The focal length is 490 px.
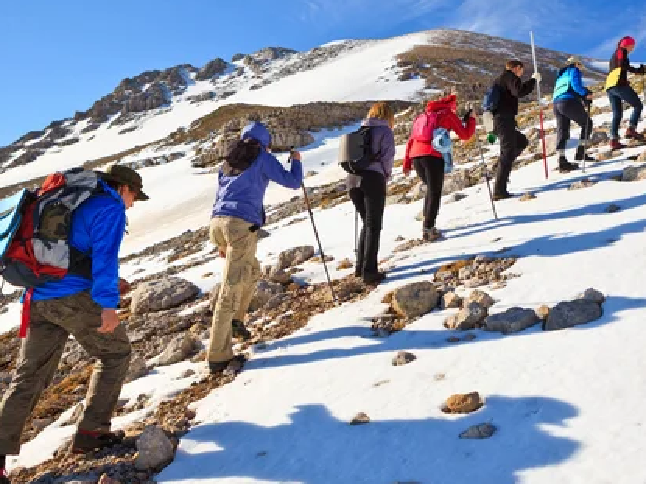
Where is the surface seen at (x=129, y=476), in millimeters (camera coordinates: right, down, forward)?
(-1666, 2051, 4603)

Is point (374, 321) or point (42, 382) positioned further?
point (374, 321)

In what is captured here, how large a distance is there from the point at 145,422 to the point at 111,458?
66 cm

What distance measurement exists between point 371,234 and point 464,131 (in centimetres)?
288

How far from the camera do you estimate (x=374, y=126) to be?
7.25m

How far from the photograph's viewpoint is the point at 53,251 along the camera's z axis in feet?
14.7

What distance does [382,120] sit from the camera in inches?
291

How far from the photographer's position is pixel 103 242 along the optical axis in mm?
4580

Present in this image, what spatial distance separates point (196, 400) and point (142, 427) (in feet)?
1.91

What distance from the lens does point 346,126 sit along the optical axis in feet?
176

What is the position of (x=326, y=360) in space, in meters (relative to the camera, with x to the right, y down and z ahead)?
(0.06, 1.36, 5.73)

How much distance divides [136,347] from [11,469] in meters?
3.13

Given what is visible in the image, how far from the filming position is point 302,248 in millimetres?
10677

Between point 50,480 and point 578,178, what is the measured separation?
10135 mm

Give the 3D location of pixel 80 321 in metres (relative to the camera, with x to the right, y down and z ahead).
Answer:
(-2.21, 0.72, 4.81)

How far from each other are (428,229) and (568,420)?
583 centimetres

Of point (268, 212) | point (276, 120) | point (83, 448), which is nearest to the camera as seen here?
point (83, 448)

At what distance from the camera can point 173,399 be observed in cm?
596

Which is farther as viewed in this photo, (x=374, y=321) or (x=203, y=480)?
(x=374, y=321)

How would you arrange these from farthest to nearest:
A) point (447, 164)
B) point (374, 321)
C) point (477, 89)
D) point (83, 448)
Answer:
1. point (477, 89)
2. point (447, 164)
3. point (374, 321)
4. point (83, 448)

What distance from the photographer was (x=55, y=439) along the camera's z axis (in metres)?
5.77

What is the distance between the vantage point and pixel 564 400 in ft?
12.4

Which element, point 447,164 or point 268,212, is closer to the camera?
point 447,164
